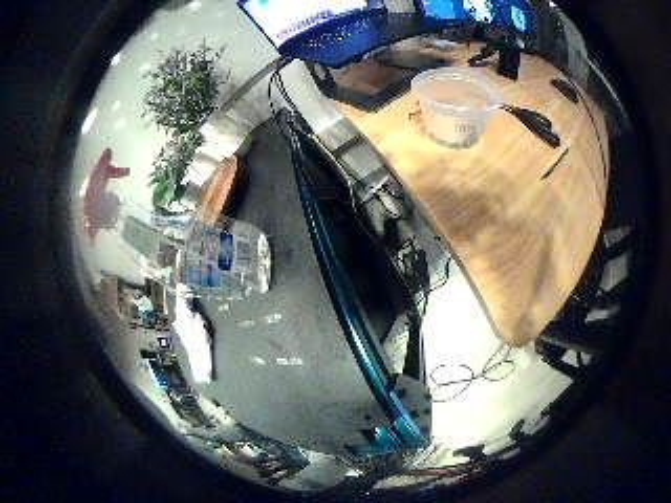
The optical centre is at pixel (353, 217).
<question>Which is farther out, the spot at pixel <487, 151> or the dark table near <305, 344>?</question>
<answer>spot at pixel <487, 151></answer>
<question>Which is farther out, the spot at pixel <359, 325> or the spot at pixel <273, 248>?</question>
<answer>spot at pixel <273, 248></answer>
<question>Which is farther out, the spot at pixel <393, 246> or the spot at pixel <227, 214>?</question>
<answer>spot at pixel <393, 246></answer>
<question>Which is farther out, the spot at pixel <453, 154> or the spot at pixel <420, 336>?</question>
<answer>spot at pixel <420, 336></answer>
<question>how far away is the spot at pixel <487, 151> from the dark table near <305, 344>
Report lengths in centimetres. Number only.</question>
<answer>34.7</answer>
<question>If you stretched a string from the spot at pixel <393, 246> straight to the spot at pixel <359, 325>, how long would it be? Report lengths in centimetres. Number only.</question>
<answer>80.9</answer>
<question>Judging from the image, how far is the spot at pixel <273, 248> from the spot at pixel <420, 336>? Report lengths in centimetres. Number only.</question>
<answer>57.7</answer>
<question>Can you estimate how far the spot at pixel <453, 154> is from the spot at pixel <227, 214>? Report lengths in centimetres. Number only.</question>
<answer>47.2</answer>
